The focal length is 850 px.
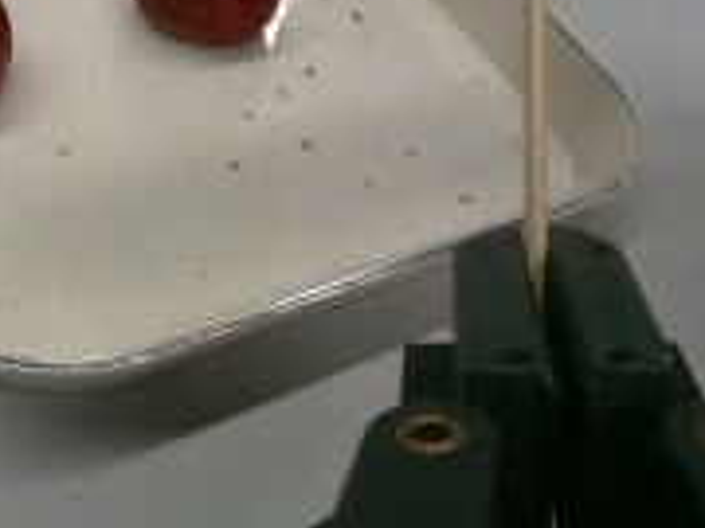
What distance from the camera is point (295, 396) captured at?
0.144 meters

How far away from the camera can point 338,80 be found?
19.2 cm

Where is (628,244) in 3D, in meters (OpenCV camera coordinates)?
(0.062, -0.004, 0.186)

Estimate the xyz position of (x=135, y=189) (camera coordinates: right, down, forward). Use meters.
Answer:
(-0.039, -0.014, 0.160)

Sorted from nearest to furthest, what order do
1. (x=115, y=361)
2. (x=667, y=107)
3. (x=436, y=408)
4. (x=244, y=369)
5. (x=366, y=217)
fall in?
1. (x=436, y=408)
2. (x=115, y=361)
3. (x=244, y=369)
4. (x=366, y=217)
5. (x=667, y=107)

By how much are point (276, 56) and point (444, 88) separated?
1.57 inches

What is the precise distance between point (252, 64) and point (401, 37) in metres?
0.041

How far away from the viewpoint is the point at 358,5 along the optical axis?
8.37 inches

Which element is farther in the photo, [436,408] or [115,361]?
[115,361]

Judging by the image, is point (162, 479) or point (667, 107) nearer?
point (162, 479)

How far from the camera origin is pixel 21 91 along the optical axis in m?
0.168

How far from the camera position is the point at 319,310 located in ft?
0.459

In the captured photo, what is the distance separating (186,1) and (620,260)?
0.389ft

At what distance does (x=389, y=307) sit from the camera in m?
0.160

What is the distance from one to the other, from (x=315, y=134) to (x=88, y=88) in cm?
4.5

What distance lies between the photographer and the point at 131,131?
6.62 inches

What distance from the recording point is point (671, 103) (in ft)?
0.741
